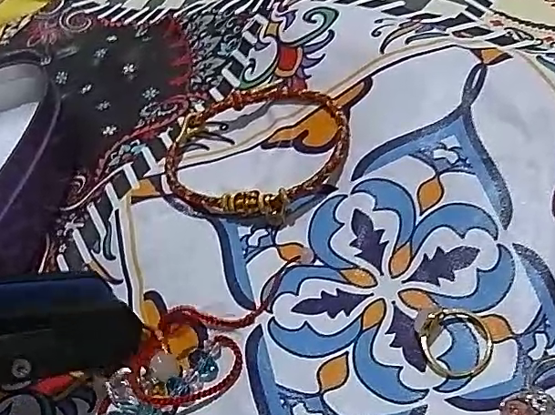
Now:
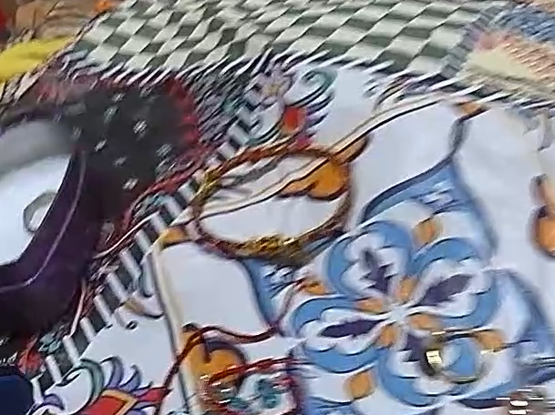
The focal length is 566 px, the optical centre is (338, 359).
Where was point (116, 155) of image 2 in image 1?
[100, 99]
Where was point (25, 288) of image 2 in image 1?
out of view
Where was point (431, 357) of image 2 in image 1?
[421, 343]
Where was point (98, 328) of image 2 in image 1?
hidden
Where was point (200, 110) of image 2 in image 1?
[193, 51]
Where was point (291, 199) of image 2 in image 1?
[277, 150]
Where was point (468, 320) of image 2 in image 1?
[470, 302]
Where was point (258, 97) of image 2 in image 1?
[255, 37]
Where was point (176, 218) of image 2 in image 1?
[150, 169]
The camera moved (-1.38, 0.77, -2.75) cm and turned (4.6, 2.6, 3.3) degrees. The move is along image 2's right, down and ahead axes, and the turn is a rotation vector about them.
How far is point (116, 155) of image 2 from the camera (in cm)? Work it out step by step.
In image 1: (100, 99)
Lens distortion: too large to triangulate
Estimated depth ≈ 24.6 cm
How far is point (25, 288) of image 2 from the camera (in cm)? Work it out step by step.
In image 1: out of view, so can't triangulate
Estimated depth ≈ 17.5 cm
